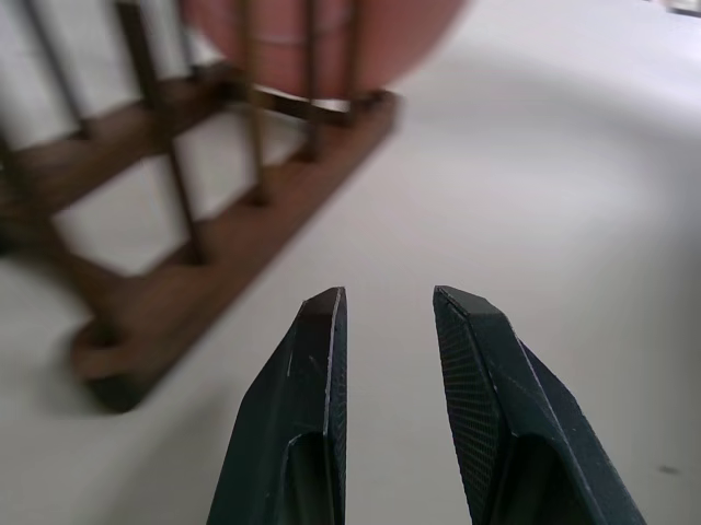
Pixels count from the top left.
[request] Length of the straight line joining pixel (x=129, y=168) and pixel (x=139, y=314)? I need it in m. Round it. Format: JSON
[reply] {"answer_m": 0.12}
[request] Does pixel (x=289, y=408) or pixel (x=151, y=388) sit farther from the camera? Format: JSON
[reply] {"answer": "pixel (x=151, y=388)"}
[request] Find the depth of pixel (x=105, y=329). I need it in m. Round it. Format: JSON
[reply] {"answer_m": 0.12}
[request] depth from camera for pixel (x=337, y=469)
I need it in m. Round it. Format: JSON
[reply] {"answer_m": 0.06}
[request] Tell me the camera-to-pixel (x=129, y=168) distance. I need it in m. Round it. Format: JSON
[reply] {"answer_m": 0.22}
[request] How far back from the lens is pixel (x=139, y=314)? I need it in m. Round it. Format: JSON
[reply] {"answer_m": 0.13}
